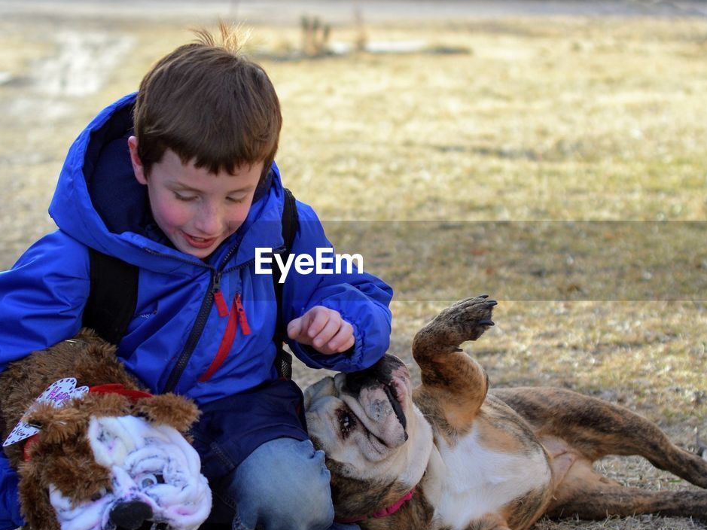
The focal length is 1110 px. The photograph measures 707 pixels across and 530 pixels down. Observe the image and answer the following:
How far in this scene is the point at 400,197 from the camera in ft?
27.9

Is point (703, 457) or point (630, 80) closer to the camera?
point (703, 457)

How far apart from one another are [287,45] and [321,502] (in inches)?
613

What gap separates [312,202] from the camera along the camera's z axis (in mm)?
8575

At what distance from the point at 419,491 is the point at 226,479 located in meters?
0.66

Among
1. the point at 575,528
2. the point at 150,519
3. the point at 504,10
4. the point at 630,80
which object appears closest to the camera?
the point at 150,519

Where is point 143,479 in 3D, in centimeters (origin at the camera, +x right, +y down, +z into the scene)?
(-46, 47, 244)

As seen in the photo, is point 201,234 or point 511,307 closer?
point 201,234

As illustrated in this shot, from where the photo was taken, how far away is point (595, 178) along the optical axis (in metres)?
8.91

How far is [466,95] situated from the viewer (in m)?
13.6

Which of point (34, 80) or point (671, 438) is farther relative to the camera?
point (34, 80)

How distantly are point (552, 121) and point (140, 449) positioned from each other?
9687mm

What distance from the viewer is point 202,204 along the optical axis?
2950 mm

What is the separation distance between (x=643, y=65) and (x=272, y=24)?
863 cm

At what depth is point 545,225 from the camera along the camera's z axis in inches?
298

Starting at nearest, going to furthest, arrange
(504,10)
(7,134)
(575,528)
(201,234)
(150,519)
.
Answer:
(150,519), (201,234), (575,528), (7,134), (504,10)

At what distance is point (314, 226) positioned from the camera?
11.2 ft

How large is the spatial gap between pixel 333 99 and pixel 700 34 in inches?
329

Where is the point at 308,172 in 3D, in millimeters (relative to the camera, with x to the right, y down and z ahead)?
(-391, -807, 9623)

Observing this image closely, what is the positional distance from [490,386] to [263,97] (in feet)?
7.64

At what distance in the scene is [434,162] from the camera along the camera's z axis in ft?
32.0

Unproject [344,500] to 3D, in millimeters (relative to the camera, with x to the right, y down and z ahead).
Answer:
(-26, 671, 3166)

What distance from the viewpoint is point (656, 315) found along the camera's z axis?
231 inches
